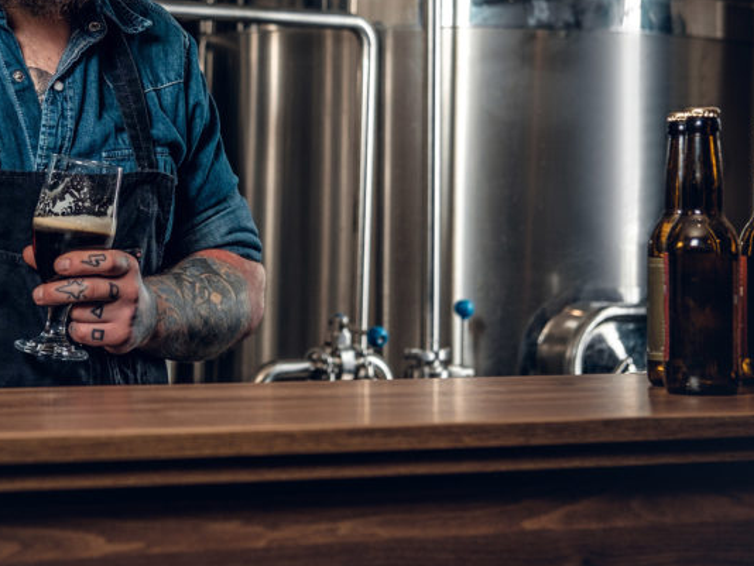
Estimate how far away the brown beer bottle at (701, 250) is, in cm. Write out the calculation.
Opposite edges: (701, 109), (701, 395)
True size ≈ 28.6 cm
Size in the image = 395 - 109 = 286 px
Focal length ≈ 1480 px
Distance from the camera = focal length * true size / size in the image = 1480 * 28.6 / 286 = 148.0 cm
